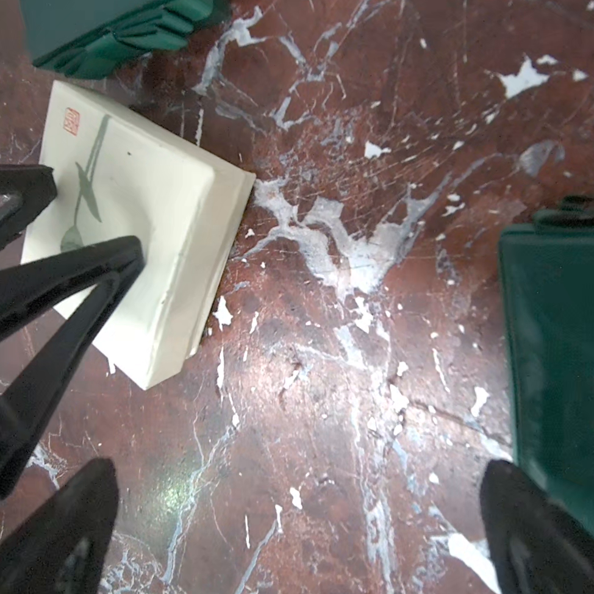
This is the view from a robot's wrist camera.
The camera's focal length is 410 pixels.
If the end effector travels 2.2 inches straight along where it's pointed, does it stop short of the lift-off lid box at <160, 229>?
Answer:
Yep.
How far across, left or right, is the lift-off lid box at <160, 229> from the jaws? [inches] Number only. Count right as positive.
Answer:
-2.0
Tell me the up/down offset of the lift-off lid box at <160, 229> relative to the end effector's line of sight in the wrist image. [inches] Number only. Positive means up.
Answer:
0.9
